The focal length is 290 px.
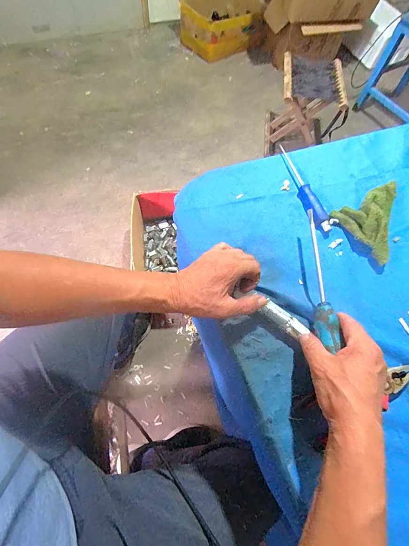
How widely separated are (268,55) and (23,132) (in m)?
1.425

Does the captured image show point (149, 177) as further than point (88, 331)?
Yes

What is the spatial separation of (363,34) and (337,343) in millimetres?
2158

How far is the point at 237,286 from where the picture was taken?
38.2 centimetres

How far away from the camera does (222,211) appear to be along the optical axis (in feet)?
1.503

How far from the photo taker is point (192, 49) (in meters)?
1.710

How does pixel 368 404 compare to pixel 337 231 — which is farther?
pixel 337 231

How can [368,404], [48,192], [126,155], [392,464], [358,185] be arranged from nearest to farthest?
[368,404], [392,464], [358,185], [48,192], [126,155]

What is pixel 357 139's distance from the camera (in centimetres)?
56.2

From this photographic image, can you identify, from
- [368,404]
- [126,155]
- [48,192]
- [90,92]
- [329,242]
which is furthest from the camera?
[90,92]

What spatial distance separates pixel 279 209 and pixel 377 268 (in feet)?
0.569

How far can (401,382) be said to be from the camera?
35.0 centimetres

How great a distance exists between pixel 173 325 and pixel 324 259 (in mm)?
681

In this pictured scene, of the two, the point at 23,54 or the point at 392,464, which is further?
the point at 23,54

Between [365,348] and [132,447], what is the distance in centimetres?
74.1

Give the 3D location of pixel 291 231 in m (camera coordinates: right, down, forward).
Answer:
(0.138, -0.065, 0.454)

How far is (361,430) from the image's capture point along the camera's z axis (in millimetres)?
248

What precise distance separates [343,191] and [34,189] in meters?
1.218

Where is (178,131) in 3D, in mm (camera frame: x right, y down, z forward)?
(-125, -691, 1406)

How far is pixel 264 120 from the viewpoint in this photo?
149.8 cm

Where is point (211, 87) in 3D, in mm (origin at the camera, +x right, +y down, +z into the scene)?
(41, -1057, 1635)

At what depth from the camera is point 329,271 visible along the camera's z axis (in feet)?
1.422

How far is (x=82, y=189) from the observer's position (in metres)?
1.230
